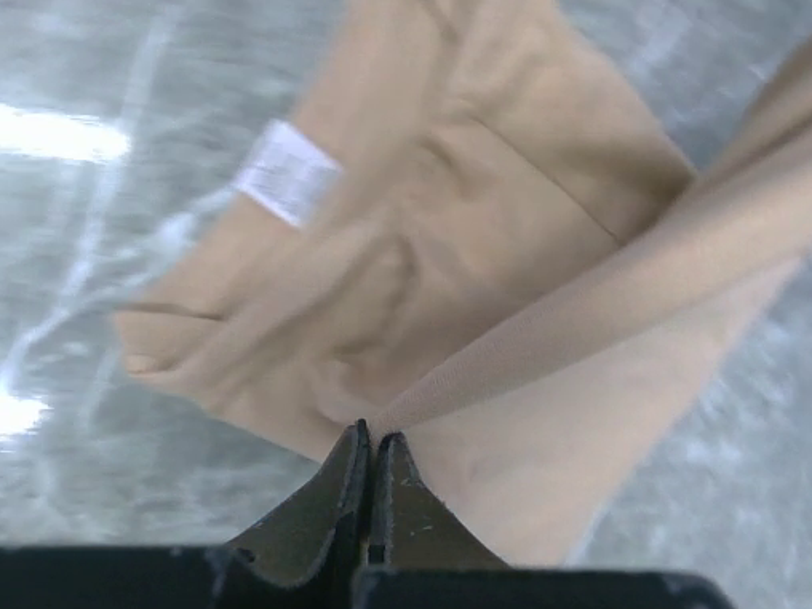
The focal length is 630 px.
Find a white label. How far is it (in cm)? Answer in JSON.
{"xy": [286, 173], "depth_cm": 24.6}
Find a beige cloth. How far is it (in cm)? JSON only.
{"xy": [493, 296], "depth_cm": 28.5}
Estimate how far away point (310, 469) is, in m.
0.275
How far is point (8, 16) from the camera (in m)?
0.203
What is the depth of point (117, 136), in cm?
22.1
